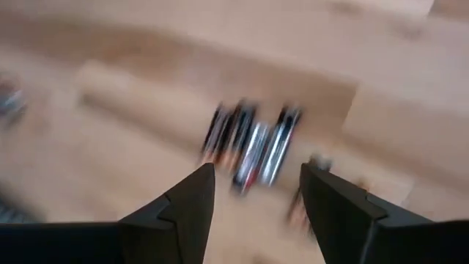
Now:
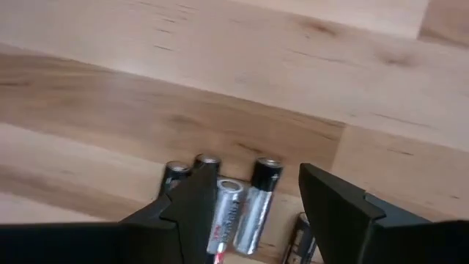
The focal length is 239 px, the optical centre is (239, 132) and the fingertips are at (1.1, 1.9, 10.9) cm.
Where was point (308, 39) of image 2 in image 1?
[336, 17]
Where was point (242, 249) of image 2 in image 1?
[265, 179]
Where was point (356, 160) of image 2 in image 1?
[365, 117]
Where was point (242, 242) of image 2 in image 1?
[265, 173]
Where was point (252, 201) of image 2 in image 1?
[274, 142]
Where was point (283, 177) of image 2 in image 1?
[302, 123]
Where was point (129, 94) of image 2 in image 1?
[201, 55]
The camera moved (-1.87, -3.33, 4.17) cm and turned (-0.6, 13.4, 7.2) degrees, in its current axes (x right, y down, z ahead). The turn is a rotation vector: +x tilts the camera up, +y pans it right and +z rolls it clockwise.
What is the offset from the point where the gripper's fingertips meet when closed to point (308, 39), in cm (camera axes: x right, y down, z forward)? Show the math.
In image 1: (336, 17)
Lens distortion: small
Corrected for the turn = (336, 17) rotated by (0.6, -13.4, -7.2) degrees = (262, 13)
Parallax in x = 262 - 308 = -46 px
Pixels from centre = 262 - 239 = 23 px
Depth = (focal length * move right - pixels from centre * move ahead) / parallax = (239 * (-1.87) - 23 * 4.17) / (-46) = (-446.93 - 95.91) / (-46) = -542.84 / (-46) = 11.8 cm
Right of the camera = (x - centre x) * depth / focal length = (308 - 239) * 11.8 / 239 = 3.4 cm
Down from the camera = (y - centre y) * depth / focal length = (39 - 132) * 11.8 / 239 = -4.6 cm
From the fingertips = (right, down, depth) - fingertips = (3.4, -4.6, 11.8) - (1.1, 1.9, 10.9) = (2.3, -6.5, 0.9) cm
Between the fingers? no
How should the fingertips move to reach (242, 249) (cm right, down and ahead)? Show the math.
In image 1: (265, 179)
Lens distortion: small
Corrected for the turn = (265, 179) rotated by (0.6, -13.4, -7.2) degrees = (215, 176)
Parallax in y = 176 - 249 = -73 px
Pixels from centre = 176 - 132 = 44 px
Depth = (focal length * move down - pixels from centre * move ahead) / parallax = (239 * (-3.33) - 44 * 4.17) / (-73) = (-795.87 - 183.48) / (-73) = -979.35 / (-73) = 13.4 cm
Right of the camera = (x - centre x) * depth / focal length = (242 - 239) * 13.4 / 239 = 0.2 cm
Down from the camera = (y - centre y) * depth / focal length = (249 - 132) * 13.4 / 239 = 6.6 cm
From the fingertips = (right, down, depth) - fingertips = (0.2, 6.6, 13.4) - (1.1, 1.9, 10.9) = (-0.9, 4.7, 2.5) cm
Between the fingers? no
